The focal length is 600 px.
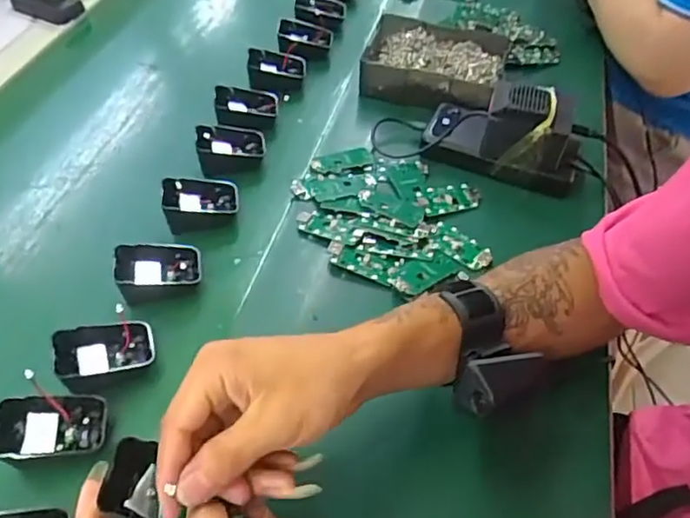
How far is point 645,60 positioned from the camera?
0.71 metres

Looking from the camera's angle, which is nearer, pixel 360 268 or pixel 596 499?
pixel 596 499

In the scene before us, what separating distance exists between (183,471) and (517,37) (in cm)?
68.1

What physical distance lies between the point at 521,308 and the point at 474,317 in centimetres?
4.0

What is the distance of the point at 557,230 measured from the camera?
0.58 metres

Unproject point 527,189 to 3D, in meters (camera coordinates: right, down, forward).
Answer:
(0.183, -0.070, 0.600)

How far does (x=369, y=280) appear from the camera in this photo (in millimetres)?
513

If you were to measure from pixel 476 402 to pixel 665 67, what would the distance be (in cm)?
56.3

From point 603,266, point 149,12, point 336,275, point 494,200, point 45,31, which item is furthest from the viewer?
point 149,12

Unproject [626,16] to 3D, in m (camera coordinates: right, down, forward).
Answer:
(0.334, -0.288, 0.708)

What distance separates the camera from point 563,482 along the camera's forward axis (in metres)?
0.42

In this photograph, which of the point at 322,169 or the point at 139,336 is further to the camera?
the point at 322,169

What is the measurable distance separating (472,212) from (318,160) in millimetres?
162

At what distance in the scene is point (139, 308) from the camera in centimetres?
50.2

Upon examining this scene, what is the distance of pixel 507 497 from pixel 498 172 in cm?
31.8

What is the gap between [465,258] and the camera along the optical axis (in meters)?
0.54

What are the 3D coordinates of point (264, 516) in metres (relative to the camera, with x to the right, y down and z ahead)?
(-0.045, 0.145, 0.335)

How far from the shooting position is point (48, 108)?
2.608 ft

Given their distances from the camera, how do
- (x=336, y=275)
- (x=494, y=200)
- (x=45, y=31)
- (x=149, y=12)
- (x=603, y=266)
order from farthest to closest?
1. (x=149, y=12)
2. (x=45, y=31)
3. (x=494, y=200)
4. (x=336, y=275)
5. (x=603, y=266)

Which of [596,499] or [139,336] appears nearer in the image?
[596,499]

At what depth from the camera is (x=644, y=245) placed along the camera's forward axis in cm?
37.4

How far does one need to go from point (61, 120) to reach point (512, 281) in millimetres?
680

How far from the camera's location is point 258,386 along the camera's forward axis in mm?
311
